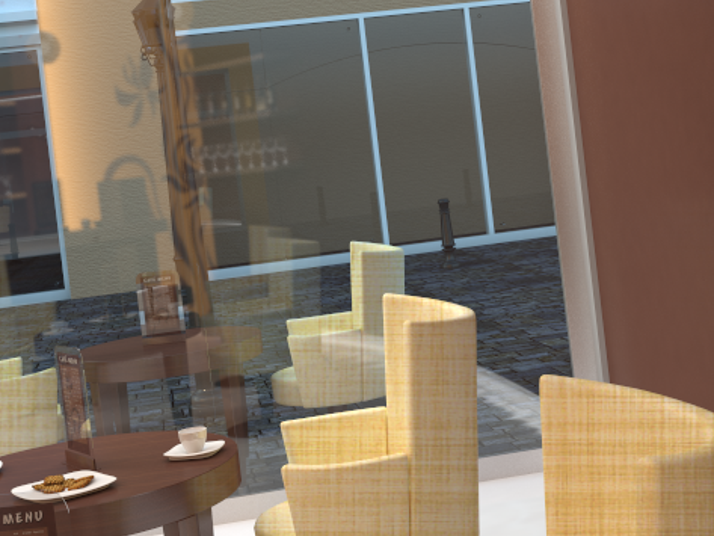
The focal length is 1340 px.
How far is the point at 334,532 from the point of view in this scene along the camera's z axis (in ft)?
11.5

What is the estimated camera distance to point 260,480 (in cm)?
565

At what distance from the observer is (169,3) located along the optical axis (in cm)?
545

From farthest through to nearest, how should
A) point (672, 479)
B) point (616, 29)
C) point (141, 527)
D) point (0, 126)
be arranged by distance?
point (0, 126)
point (616, 29)
point (141, 527)
point (672, 479)

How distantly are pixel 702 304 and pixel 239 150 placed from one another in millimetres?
2018

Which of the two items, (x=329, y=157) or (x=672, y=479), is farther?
(x=329, y=157)

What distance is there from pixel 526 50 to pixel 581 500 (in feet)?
11.6

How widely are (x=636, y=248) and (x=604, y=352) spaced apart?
704 millimetres

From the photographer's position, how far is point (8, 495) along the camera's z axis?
2075 millimetres

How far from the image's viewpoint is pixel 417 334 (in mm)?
3447

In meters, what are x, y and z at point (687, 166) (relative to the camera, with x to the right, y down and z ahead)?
(1.13, -0.35, 4.55)

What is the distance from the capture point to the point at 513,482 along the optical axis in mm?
5704

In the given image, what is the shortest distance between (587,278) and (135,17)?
2.20 metres

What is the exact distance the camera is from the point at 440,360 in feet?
11.5

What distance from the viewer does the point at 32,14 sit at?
5.37 m

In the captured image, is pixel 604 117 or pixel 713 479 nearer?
pixel 713 479

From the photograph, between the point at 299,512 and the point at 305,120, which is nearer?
the point at 299,512

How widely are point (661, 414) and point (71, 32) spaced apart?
12.3ft

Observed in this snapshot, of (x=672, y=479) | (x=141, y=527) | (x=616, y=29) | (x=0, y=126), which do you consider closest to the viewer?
(x=672, y=479)

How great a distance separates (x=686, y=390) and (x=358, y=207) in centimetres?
157

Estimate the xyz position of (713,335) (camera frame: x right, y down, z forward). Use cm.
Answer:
(121, 23, 454)

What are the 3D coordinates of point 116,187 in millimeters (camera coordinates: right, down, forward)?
(-976, -328, 5474)

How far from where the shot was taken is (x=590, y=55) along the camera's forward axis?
539cm
